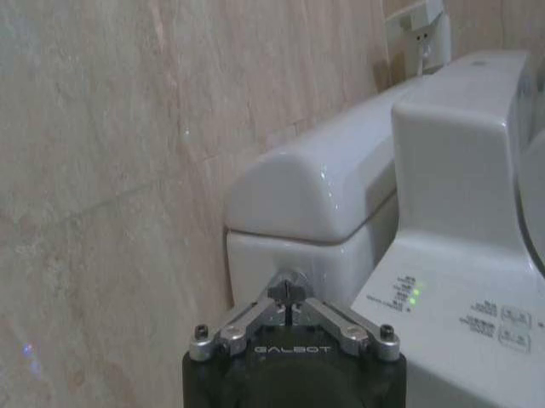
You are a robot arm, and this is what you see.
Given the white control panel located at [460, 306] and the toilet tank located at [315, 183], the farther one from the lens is the toilet tank.
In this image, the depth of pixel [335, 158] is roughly 10.6 inches.
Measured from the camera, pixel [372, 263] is 11.3 inches away.
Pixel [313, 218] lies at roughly 10.6 inches from the camera.
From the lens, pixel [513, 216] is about 7.9 inches away.
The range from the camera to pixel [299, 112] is 18.2 inches.
